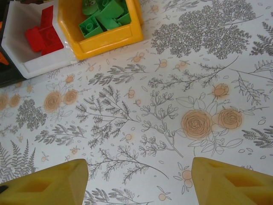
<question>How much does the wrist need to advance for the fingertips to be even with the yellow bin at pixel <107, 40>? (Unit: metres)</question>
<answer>0.212 metres</answer>
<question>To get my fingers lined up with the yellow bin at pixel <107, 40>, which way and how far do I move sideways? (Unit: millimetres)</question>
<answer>Left by 48 millimetres</answer>
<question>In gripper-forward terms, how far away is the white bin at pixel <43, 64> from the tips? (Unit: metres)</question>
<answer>0.230 metres</answer>
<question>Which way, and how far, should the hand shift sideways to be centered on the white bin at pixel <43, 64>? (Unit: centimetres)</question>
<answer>Left by 16.9 centimetres</answer>
